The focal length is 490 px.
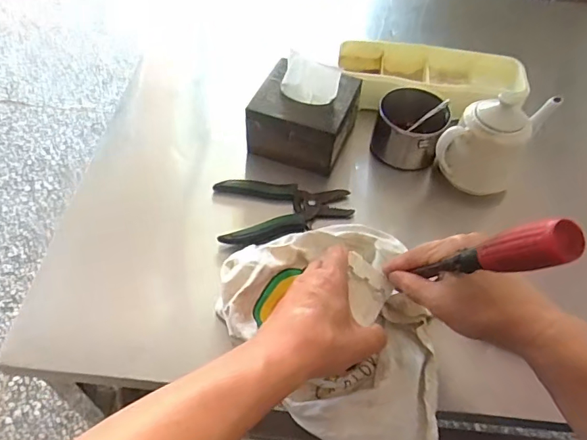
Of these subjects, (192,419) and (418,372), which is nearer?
(192,419)

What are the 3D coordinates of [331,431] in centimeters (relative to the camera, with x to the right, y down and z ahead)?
(3.4, 18.7, 43.7)

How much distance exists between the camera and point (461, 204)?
665mm

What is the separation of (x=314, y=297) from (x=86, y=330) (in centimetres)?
25.2

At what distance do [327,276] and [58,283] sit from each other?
28.8 centimetres

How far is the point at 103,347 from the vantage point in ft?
1.637

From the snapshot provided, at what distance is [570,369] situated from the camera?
338 millimetres

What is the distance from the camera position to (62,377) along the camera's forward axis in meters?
0.489

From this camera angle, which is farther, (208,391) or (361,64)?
(361,64)

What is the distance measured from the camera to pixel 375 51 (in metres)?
0.738

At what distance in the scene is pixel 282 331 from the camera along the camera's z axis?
1.241ft

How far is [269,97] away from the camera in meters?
0.621

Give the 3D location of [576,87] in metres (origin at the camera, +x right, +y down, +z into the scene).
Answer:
(0.667, -0.312, 1.158)

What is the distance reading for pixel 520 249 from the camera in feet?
0.968

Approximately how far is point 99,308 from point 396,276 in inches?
12.12

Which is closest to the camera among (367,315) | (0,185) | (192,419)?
(192,419)

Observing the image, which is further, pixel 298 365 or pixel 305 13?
pixel 305 13

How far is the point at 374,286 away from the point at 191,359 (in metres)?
0.199

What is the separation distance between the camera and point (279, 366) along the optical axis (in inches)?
13.44

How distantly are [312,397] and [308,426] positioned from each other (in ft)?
0.081

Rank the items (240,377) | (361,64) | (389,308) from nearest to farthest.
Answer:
(240,377) < (389,308) < (361,64)

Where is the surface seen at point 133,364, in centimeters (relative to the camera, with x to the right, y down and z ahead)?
(-15.9, 14.4, 49.4)

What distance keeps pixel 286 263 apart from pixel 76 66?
1270mm
